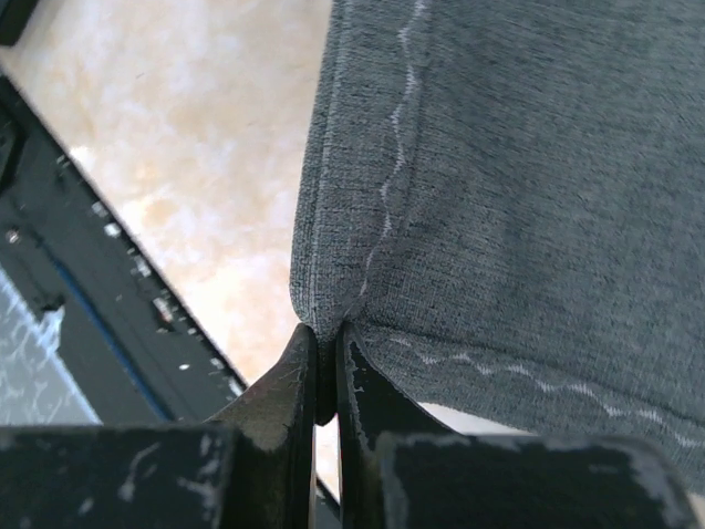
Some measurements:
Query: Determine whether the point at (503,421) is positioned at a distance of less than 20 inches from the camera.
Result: yes
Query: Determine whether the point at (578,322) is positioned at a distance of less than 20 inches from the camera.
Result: yes
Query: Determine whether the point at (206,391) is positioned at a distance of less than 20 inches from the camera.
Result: yes
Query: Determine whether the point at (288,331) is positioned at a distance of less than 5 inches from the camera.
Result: no
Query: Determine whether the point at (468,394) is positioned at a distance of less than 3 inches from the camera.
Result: no
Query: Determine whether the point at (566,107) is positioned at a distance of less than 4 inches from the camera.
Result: no
